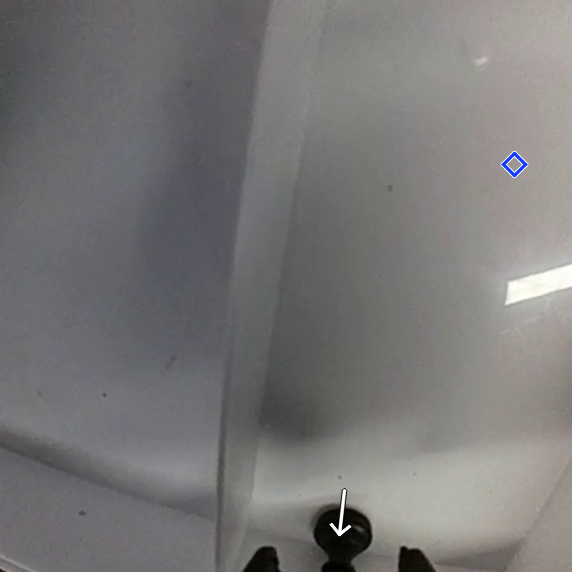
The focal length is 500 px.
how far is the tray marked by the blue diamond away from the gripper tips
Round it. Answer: 3 inches
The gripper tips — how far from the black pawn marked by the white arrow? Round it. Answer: 1 inch
